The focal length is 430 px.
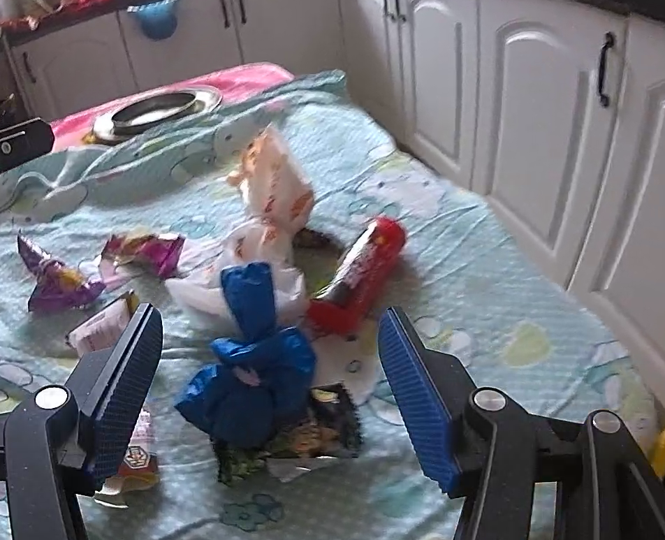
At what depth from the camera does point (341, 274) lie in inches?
10.57

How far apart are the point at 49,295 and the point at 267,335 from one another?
0.647ft

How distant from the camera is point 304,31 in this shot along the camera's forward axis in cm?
144.1

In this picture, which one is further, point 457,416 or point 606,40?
point 606,40

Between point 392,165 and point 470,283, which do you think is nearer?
point 470,283

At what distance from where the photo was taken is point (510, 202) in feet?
3.166

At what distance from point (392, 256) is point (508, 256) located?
0.297ft

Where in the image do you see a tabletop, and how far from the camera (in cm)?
(519,307), 27.0 cm

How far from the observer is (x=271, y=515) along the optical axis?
18.2cm

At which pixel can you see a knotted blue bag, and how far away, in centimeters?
(249, 363), 19.8 centimeters

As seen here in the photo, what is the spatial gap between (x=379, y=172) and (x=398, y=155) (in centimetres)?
3.8

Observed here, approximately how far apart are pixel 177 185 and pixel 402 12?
1.013m

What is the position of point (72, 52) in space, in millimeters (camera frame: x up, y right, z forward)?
(758, -917, 1174)

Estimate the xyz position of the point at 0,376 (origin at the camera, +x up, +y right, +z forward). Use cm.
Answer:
(-8.4, -22.1, 22.3)

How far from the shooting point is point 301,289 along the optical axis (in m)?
0.249

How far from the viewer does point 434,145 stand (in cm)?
122.6

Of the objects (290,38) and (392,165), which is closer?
(392,165)

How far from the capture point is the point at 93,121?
0.606 meters

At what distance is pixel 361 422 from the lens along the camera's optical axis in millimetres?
220

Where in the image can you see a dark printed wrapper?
(323, 436)

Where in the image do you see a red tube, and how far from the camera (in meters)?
[360,276], 0.269 meters
